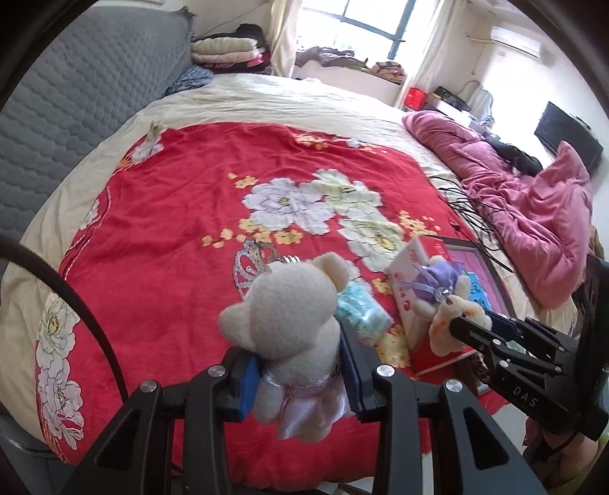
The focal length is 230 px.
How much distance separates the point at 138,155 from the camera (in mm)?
420

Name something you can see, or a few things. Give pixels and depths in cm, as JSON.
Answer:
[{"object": "white bear", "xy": [293, 324], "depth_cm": 8.9}, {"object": "bed", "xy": [160, 236], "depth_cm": 30.6}]

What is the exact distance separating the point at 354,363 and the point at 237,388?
45 millimetres

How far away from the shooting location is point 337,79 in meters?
2.14

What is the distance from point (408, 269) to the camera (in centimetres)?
30.8

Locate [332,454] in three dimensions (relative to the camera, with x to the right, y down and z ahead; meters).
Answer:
(0.032, 0.205, 0.193)

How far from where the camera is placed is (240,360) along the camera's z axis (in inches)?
3.34

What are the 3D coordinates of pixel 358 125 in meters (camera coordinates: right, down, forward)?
(0.236, -0.593, 0.834)

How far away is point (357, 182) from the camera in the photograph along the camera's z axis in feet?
1.70

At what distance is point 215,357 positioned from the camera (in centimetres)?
23.1

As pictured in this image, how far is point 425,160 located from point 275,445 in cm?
102.4

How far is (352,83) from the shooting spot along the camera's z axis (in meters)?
2.19

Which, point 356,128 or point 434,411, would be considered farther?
point 356,128

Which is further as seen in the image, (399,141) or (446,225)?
(399,141)

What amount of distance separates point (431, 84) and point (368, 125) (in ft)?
8.63

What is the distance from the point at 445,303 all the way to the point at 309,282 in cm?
15.2

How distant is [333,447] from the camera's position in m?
0.20

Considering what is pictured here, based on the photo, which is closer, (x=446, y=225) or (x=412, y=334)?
(x=412, y=334)
